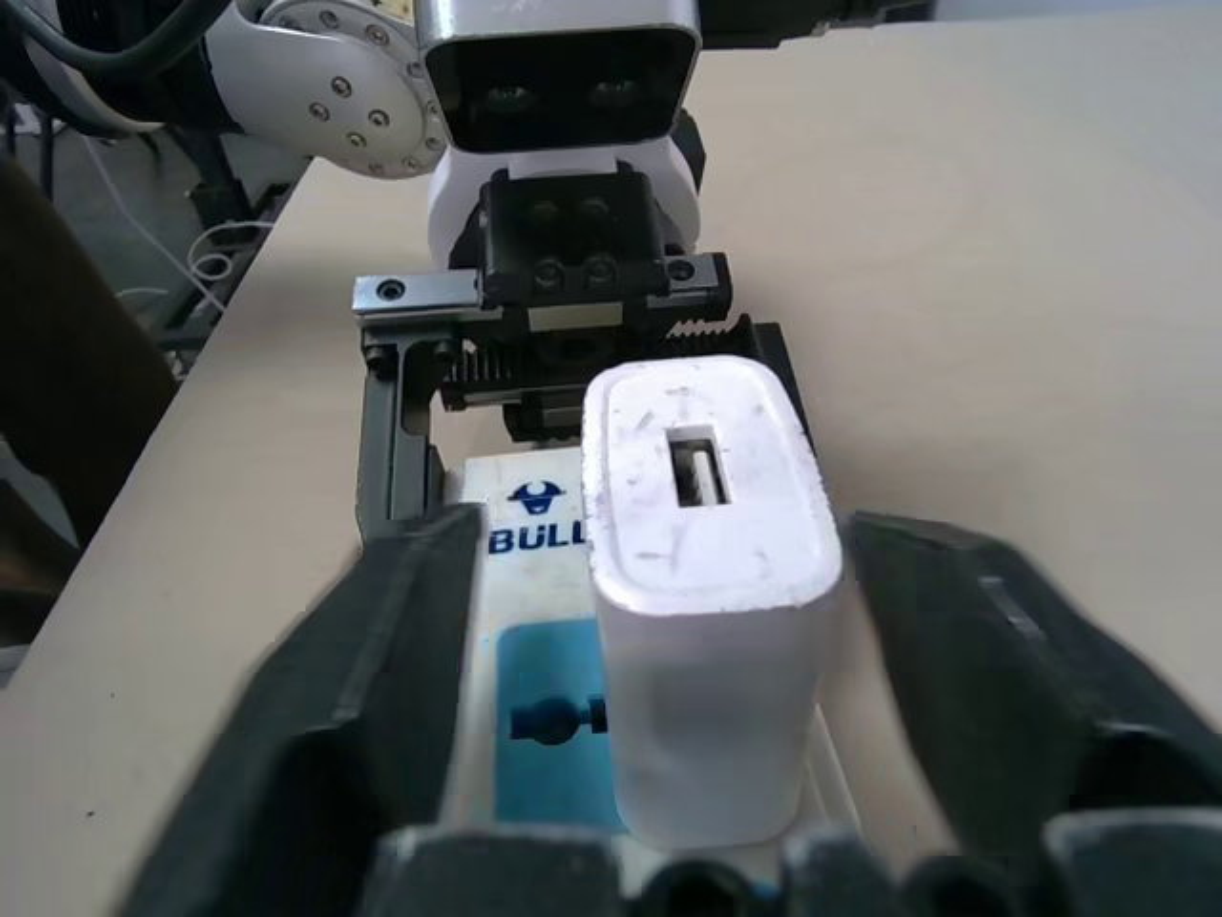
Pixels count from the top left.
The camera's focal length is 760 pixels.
How wide should I open the fingers to get around the white charger at (711, 526), in m? Digits only. 0.025
how long is the white charger at (711, 526) actually, not in the image
(in m) Digits only. 0.063
